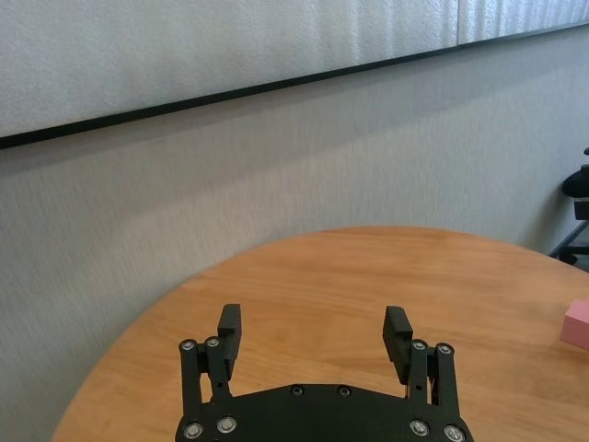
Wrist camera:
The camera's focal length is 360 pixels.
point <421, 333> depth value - 37.6 centimeters
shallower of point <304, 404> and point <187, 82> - Point <304, 404>
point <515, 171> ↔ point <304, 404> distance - 134.2 centimeters
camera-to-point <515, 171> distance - 119.7 centimeters
